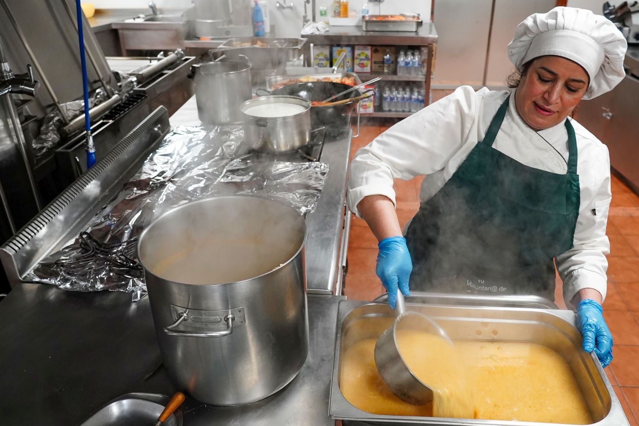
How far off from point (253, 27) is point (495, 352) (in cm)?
457

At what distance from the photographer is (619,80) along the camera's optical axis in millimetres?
1374

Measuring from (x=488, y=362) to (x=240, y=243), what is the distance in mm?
658

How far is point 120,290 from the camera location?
1308mm

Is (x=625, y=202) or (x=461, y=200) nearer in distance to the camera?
(x=461, y=200)

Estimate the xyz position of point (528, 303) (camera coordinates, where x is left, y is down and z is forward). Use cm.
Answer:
(-52, 22, 119)

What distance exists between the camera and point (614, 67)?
137 centimetres

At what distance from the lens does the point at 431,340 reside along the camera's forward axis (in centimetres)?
112

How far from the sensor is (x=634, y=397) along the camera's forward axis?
7.11 feet

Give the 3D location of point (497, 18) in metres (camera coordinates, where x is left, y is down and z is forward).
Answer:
(-2.21, -2.42, 5.91)

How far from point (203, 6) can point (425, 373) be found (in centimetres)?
459

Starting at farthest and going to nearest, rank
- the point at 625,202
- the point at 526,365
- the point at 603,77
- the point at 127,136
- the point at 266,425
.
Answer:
1. the point at 625,202
2. the point at 127,136
3. the point at 603,77
4. the point at 526,365
5. the point at 266,425

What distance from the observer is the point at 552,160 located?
1459mm

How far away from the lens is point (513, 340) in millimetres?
1180

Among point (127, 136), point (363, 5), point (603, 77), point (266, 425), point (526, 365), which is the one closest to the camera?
point (266, 425)

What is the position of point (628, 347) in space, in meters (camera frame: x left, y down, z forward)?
(-1.57, 0.68, 2.42)

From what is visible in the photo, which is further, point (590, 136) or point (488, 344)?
point (590, 136)

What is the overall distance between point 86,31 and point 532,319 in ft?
8.13

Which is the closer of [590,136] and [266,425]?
[266,425]

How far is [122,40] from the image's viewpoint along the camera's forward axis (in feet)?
16.1

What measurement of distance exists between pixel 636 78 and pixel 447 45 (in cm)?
286

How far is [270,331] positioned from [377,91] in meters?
4.51

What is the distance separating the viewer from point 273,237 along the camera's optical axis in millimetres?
1132
